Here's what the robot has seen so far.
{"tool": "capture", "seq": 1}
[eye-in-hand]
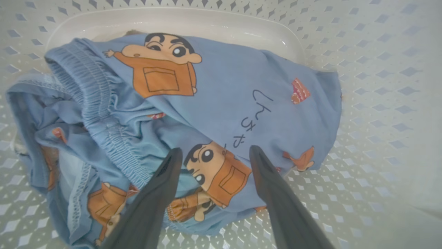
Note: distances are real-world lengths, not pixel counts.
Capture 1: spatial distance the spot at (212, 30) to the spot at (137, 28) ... 6.4 cm
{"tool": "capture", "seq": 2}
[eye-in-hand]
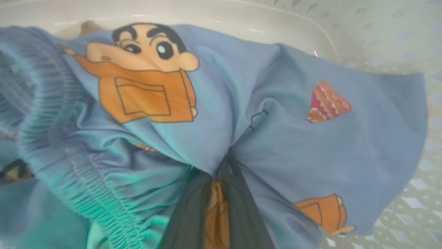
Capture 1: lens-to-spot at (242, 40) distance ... 16.4 cm
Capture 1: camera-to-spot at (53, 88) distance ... 11.5 cm
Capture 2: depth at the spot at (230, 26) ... 10.1 cm
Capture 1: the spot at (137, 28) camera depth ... 13.4 cm
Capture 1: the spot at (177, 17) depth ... 13.8 cm
